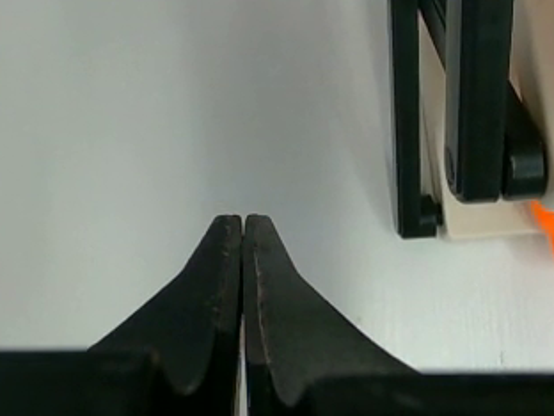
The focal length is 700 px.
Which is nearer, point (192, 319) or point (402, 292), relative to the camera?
point (192, 319)

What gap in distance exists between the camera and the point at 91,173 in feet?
1.52

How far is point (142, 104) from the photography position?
1.524 feet

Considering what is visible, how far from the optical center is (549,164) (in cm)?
20.9

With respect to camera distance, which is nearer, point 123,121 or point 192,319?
point 192,319

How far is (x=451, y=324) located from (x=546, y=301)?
57mm

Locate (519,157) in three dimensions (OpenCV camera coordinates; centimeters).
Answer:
(7.1, -1.5, 20.8)

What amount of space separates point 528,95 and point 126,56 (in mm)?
321

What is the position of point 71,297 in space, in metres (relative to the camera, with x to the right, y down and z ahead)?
(-0.134, 0.058, 0.454)

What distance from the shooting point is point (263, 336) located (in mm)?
84

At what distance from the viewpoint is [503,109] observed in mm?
194

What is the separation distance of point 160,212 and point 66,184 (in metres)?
0.07

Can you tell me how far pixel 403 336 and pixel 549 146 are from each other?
0.807 feet

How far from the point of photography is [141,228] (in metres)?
0.46

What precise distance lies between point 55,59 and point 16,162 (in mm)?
77

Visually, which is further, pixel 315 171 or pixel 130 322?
pixel 315 171

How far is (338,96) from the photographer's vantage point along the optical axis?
1.483 feet

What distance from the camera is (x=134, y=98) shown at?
46.6 cm

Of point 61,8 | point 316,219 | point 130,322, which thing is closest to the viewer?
point 130,322

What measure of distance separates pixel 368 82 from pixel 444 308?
149mm

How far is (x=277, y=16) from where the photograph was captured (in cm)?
46.3

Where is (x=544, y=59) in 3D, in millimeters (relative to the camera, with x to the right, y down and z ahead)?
(80, -45, 209)

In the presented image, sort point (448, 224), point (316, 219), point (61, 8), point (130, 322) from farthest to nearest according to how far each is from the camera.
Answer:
point (61, 8)
point (316, 219)
point (448, 224)
point (130, 322)
